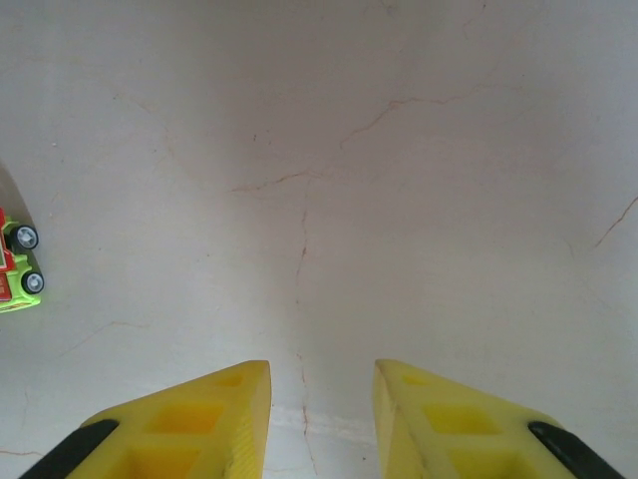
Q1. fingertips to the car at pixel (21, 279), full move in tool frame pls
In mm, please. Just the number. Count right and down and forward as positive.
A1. [-145, 29, 88]

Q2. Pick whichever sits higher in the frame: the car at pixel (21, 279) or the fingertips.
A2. the car at pixel (21, 279)

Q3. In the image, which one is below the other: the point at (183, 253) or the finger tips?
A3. the finger tips

